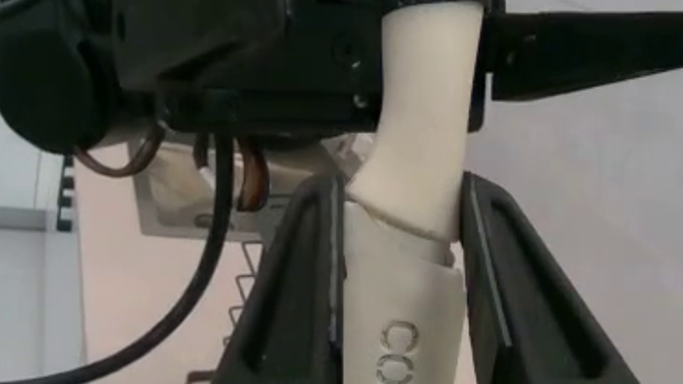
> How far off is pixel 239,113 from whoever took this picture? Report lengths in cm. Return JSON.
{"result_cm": 18.1}
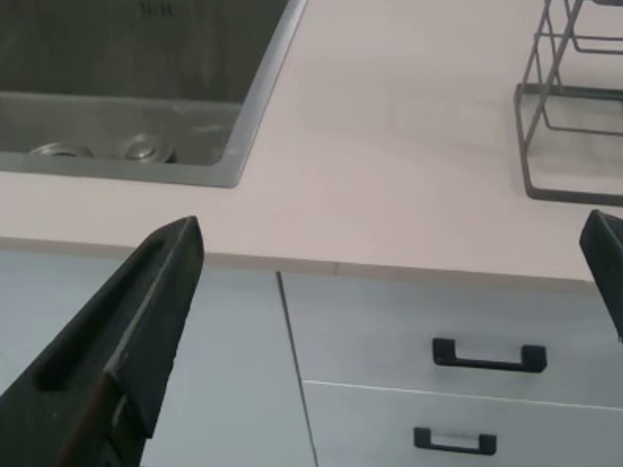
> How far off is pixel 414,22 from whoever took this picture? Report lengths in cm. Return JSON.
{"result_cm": 61.2}
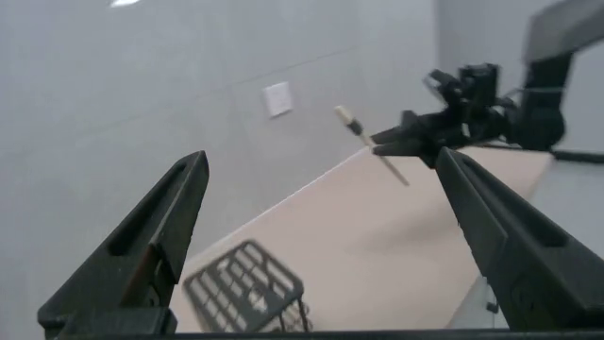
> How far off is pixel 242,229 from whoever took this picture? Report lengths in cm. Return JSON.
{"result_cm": 92.5}
